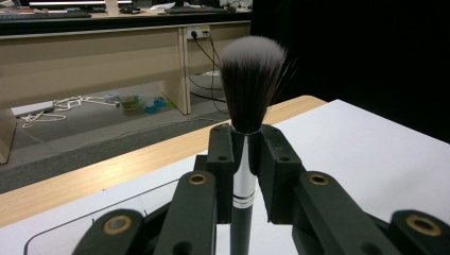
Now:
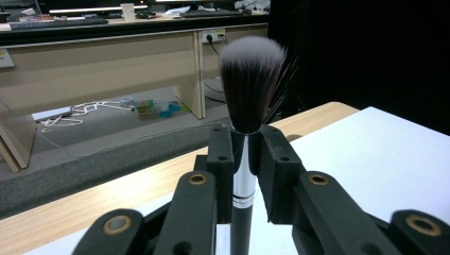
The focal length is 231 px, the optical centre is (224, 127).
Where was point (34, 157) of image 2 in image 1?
[14, 153]
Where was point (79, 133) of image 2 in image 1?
[62, 128]
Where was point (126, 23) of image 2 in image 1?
[110, 18]
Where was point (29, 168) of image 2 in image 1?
[8, 163]
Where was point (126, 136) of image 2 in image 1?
[111, 131]
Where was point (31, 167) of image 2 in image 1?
[11, 162]
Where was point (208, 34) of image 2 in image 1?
[193, 31]
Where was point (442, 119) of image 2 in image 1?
[407, 113]
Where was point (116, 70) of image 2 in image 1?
[99, 65]
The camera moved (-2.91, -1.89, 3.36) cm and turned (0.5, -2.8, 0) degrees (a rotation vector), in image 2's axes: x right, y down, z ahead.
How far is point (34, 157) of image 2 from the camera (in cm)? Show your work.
In image 1: (14, 153)
Lens distortion: small
Without the rotation = (14, 153) rotated by (-0.5, 2.8, 0) degrees = (34, 154)
Disparity in y = 154 - 157 = -3 px, too small to triangulate
Depth ≈ 137.7 cm
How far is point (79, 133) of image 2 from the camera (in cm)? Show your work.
In image 1: (62, 128)
Lens distortion: small
Without the rotation = (62, 128) rotated by (-0.5, 2.8, 0) degrees = (78, 130)
Disparity in y = 130 - 133 = -3 px, too small to triangulate
Depth ≈ 161.1 cm
